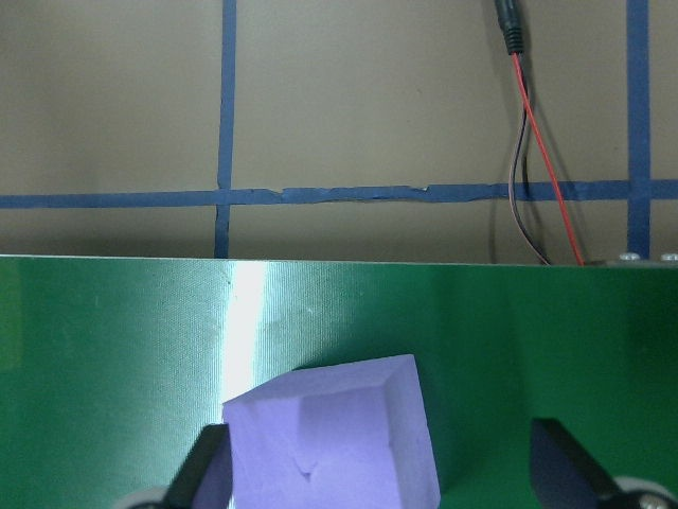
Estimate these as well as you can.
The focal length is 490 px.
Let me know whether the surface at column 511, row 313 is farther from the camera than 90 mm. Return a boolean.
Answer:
true
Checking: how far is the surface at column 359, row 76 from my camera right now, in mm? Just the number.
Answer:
292
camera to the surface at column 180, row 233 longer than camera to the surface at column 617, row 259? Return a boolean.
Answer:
true
